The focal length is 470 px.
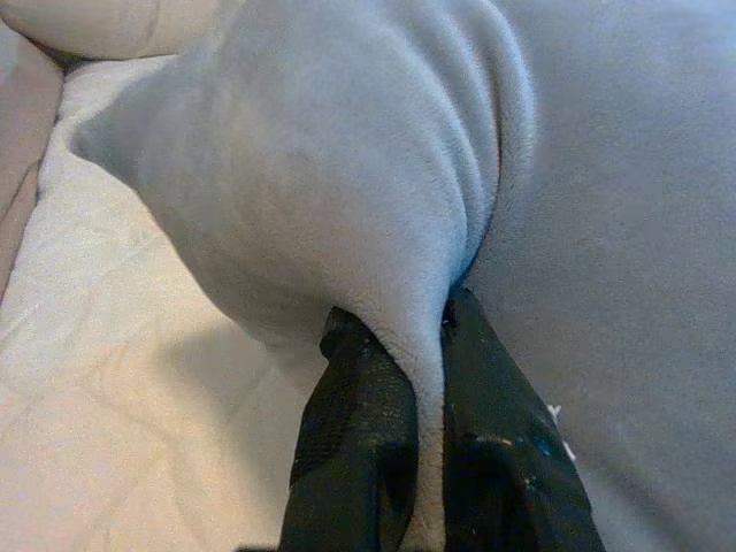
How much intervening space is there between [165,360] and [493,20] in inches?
13.20

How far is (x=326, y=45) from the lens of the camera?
94 mm

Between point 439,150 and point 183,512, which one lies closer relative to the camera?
point 439,150

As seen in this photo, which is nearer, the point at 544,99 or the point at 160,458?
the point at 544,99

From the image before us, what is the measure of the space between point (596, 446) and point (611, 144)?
0.061 meters

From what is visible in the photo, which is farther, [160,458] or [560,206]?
[160,458]

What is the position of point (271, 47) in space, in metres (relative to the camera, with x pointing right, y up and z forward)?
(-0.021, 0.049, 0.100)

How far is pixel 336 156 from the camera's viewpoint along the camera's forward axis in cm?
8.1

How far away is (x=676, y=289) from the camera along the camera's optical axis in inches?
3.46

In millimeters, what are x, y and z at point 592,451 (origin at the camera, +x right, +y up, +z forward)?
(40, -32, 86)

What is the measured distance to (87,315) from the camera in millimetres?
398

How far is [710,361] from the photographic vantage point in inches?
3.32

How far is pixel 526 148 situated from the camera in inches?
3.90

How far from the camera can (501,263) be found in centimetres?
10.1

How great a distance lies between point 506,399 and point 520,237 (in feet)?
0.157

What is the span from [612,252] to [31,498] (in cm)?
33.8

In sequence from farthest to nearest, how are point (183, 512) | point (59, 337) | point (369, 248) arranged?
point (59, 337), point (183, 512), point (369, 248)

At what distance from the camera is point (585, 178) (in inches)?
3.90

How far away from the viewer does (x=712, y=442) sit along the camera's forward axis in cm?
8.1

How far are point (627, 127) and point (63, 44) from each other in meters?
1.107

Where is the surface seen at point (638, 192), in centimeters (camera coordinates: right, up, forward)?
(5.4, 1.7, 9.5)

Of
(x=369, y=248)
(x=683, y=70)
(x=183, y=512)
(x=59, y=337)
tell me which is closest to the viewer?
(x=369, y=248)

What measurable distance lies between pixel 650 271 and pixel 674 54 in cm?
4.6
